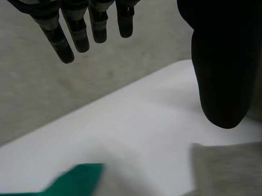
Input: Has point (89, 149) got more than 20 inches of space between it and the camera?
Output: no
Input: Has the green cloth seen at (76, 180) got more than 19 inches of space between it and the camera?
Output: no
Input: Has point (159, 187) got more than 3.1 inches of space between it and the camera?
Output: yes
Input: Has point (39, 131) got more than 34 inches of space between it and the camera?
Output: no
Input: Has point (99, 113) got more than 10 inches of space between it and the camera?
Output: yes
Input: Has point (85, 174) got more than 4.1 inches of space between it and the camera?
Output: yes
